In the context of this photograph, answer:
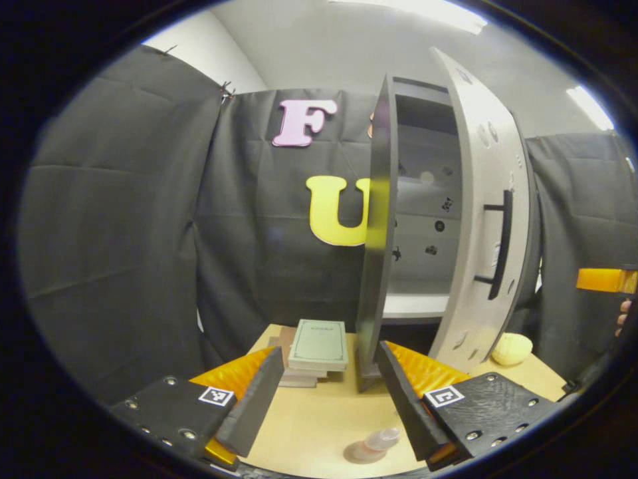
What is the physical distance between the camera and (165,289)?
2.111 feet

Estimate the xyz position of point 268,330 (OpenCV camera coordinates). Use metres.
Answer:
(-0.233, 0.458, 0.853)

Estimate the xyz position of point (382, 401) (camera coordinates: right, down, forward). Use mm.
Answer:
(179, 548, 434)

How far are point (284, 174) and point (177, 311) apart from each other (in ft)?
2.624

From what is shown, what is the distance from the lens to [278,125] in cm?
88.4

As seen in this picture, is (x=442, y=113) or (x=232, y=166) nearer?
(x=442, y=113)

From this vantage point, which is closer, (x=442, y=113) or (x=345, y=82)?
(x=442, y=113)

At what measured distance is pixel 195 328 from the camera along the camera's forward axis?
2.454 ft

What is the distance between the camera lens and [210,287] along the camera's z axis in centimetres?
85.3

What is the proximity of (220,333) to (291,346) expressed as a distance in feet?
1.641

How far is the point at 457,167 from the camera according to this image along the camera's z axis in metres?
0.628

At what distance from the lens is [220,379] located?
0.086 m

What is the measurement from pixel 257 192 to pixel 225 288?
507 mm

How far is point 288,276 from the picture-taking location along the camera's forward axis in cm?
89.1

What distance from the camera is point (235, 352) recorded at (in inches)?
35.66

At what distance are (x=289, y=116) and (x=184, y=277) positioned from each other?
96.5 centimetres

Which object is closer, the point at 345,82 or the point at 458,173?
the point at 458,173
